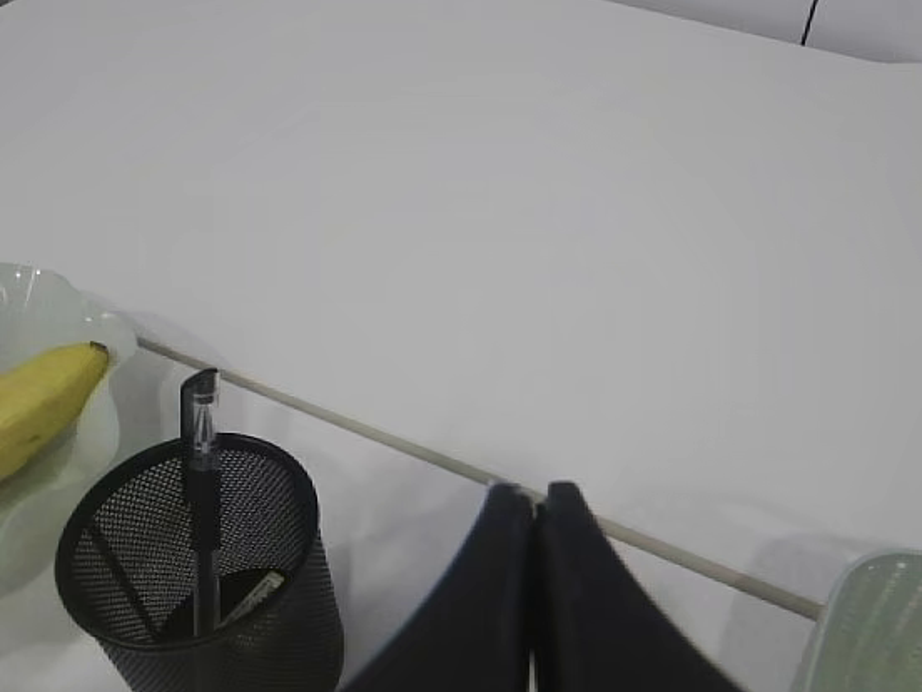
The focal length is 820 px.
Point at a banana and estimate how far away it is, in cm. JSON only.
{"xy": [44, 405], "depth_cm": 38.9}
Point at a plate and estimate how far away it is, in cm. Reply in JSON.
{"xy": [34, 291], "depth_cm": 43.8}
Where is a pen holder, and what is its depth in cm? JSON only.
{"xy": [197, 594], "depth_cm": 30.7}
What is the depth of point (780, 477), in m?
0.431
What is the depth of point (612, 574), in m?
0.090
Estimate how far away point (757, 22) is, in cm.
81.6
